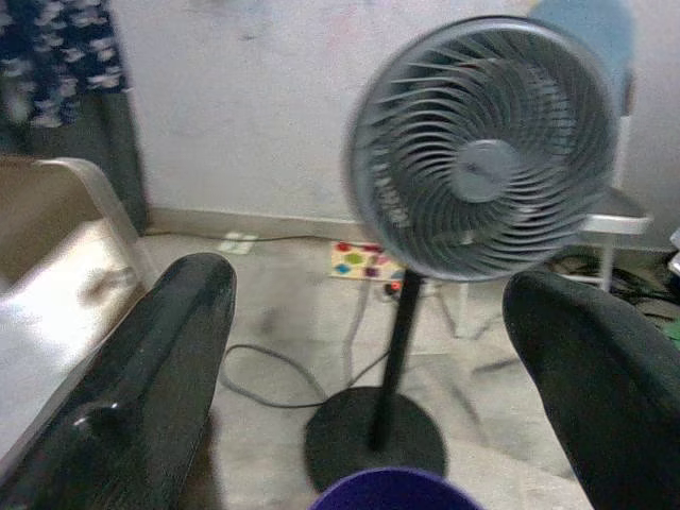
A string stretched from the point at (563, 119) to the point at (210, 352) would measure forty-three centimetres.
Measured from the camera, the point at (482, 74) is thirty-nine centimetres away.
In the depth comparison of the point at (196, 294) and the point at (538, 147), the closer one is the point at (196, 294).
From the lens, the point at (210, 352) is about eight centimetres away.
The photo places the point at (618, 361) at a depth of seven centimetres.
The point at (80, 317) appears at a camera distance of twenty-five centimetres.
